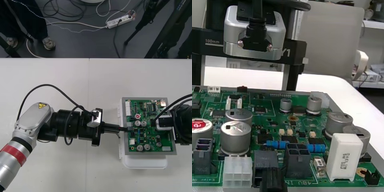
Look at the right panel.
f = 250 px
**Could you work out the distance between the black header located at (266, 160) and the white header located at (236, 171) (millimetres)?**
approx 17 mm

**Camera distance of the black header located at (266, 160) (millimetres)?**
It's roughly 131 mm from the lens.

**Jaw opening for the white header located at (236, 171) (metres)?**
The white header located at (236, 171): about 0.014 m.

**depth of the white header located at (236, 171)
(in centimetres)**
The depth is 12.2 cm.

